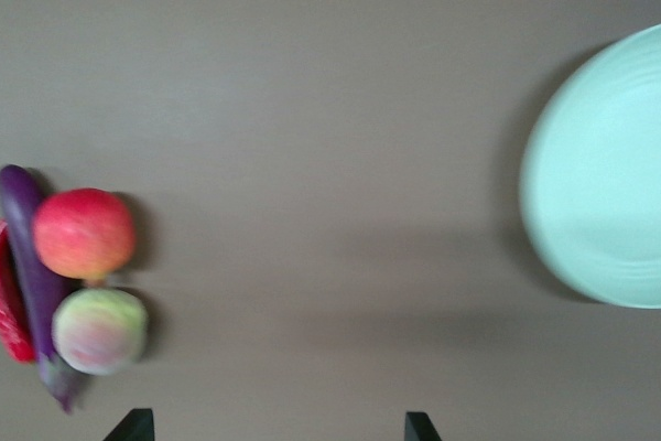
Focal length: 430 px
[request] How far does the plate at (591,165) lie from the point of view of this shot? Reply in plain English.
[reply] The depth is 354 millimeters.
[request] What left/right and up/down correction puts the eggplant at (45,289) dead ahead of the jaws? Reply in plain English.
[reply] Go 226 millimeters to the left and 14 millimeters up.
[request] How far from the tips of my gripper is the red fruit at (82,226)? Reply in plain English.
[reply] It measures 260 millimeters.
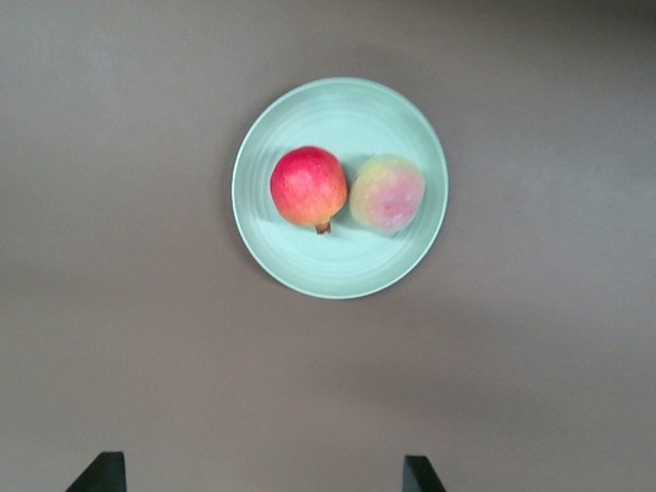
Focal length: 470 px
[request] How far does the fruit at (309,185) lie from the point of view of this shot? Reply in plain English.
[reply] The depth is 436 millimeters.
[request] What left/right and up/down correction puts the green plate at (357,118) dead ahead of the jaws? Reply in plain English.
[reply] Go 75 millimeters to the right and 204 millimeters up.
